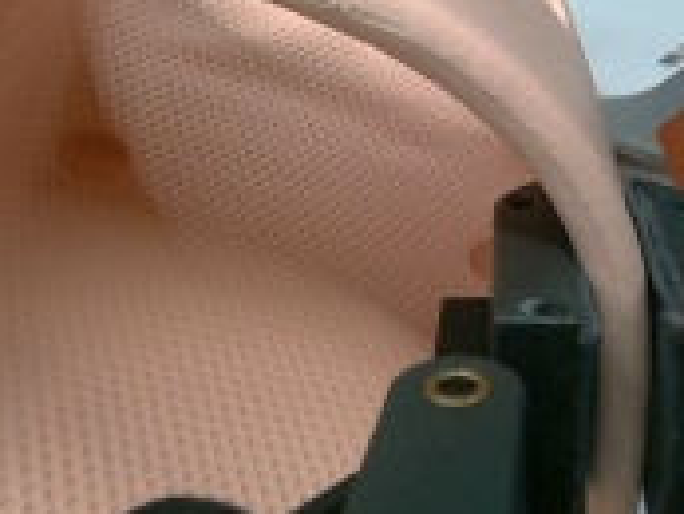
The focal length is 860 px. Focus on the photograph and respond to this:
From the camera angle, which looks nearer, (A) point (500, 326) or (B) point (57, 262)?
(A) point (500, 326)

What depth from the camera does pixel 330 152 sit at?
0.16m

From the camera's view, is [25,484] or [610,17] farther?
[610,17]

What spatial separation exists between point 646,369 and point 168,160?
0.10 meters

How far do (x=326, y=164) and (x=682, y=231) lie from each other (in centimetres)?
8.6

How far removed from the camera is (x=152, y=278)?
0.517 feet

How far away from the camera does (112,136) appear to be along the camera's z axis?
16.2 centimetres

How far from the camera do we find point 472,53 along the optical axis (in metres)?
0.07

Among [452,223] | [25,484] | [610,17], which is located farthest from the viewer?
[610,17]

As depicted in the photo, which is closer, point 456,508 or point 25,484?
point 456,508

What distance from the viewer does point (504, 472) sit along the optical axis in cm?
6.0

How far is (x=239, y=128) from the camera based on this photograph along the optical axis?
16.4 centimetres

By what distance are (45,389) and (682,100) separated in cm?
15.5

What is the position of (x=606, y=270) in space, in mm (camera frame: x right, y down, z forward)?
(26, 1, 80)

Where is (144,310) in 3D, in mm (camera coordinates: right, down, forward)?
(-32, 9, 154)

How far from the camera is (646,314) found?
8.1 centimetres

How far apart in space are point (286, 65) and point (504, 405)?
0.359ft

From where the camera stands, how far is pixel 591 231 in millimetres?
80

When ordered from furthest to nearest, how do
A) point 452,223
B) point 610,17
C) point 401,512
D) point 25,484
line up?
point 610,17 → point 452,223 → point 25,484 → point 401,512

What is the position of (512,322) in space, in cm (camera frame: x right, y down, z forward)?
(1.5, 0.6, 7.4)

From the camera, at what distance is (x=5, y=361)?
0.14 m

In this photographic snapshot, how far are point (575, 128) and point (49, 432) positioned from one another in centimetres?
9.3
